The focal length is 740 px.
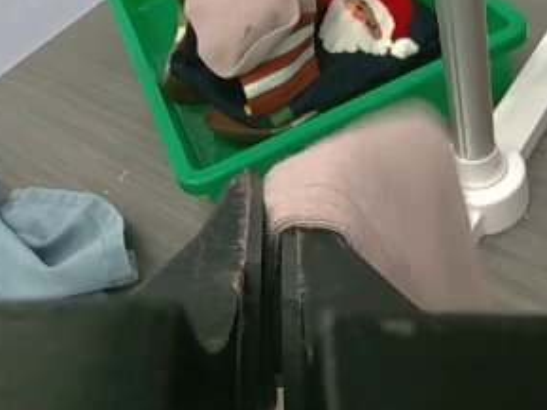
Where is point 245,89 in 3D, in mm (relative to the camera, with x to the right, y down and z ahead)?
(-20, -80, 507)

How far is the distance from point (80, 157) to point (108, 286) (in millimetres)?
173

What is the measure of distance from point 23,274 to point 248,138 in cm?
17.6

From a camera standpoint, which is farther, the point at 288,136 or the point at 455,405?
the point at 288,136

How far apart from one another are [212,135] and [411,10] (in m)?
0.177

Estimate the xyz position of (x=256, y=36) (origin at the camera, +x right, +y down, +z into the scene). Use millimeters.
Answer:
(-12, -113, 490)

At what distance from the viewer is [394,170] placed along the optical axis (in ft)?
0.486

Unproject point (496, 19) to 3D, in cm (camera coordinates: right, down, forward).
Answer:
(14.8, -12.3, 47.7)

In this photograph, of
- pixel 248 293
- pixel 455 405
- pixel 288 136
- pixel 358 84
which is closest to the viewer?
pixel 455 405

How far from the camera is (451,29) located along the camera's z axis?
344 mm

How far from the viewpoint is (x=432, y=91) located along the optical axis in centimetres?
46.3

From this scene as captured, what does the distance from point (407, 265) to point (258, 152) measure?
309 mm

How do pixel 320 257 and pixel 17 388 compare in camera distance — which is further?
pixel 320 257

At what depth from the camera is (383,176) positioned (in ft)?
0.473

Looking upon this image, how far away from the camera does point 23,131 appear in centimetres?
64.7

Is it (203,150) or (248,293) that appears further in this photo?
(203,150)

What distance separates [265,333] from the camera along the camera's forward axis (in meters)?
0.085

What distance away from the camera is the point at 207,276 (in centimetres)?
9.4

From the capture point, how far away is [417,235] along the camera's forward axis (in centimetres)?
14.8

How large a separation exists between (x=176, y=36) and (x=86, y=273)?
272 mm

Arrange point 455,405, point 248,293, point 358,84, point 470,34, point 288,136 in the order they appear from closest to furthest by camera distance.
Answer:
1. point 455,405
2. point 248,293
3. point 470,34
4. point 288,136
5. point 358,84

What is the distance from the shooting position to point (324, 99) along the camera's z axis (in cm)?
52.7

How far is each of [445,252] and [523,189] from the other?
0.288 m
